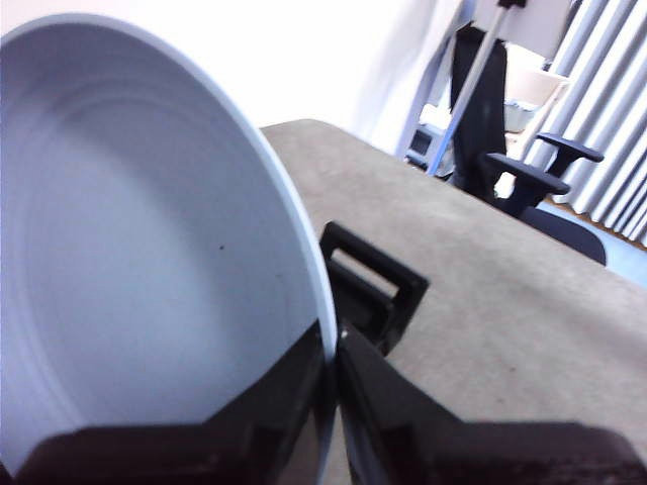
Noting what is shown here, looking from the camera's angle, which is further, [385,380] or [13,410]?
[13,410]

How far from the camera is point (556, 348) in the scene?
1.770ft

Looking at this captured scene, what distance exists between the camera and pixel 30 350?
186mm

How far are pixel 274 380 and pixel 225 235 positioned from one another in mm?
70

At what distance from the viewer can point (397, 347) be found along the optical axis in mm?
466

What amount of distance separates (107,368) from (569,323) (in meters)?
0.568

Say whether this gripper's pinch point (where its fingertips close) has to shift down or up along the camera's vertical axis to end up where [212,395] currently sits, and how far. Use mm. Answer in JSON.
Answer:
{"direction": "down", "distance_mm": 28}

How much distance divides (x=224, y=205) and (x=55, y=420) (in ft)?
0.387

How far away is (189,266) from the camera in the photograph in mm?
164

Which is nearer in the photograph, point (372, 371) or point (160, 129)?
point (372, 371)

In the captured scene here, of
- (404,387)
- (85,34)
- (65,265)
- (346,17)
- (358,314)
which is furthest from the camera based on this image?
(346,17)

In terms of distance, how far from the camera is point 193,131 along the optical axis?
145 mm

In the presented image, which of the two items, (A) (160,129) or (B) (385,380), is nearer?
(B) (385,380)

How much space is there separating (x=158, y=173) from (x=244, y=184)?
3.7 cm

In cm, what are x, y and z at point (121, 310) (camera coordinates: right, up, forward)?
(-7.9, -2.6, 17.4)

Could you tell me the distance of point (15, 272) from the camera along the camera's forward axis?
0.600ft

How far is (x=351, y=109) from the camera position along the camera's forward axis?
3.579ft

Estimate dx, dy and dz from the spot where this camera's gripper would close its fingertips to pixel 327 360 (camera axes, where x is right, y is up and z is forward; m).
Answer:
(-0.001, -0.002, -0.019)

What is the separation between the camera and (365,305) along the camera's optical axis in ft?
1.342

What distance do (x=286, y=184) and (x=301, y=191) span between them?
573mm

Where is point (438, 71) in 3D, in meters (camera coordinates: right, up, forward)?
(0.339, 0.547, 1.463)

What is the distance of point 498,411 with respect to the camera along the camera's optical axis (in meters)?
0.432

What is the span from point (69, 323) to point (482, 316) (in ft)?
1.533

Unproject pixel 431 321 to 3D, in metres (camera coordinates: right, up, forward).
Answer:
(0.112, -0.088, 0.515)

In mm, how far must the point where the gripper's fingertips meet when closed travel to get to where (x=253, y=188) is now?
50

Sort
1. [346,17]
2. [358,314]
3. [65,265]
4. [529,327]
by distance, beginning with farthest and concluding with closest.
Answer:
[346,17] → [529,327] → [358,314] → [65,265]

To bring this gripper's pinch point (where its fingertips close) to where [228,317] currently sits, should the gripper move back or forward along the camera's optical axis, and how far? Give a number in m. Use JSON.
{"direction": "forward", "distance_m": 0.029}
